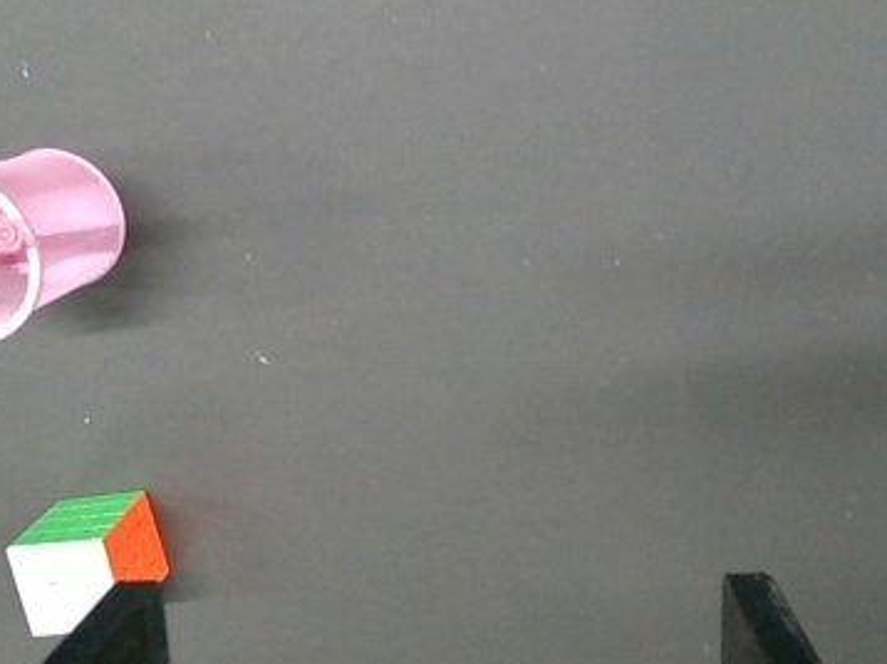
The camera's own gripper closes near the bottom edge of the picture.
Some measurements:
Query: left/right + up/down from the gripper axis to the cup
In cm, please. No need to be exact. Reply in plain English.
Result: The sideways and vertical offset from the gripper's axis to the cup is 22cm to the left and 6cm up.
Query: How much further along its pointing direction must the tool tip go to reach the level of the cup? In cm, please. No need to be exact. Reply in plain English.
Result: In the pointing direction, the distance still to close between the jaws and the cup is 33cm.
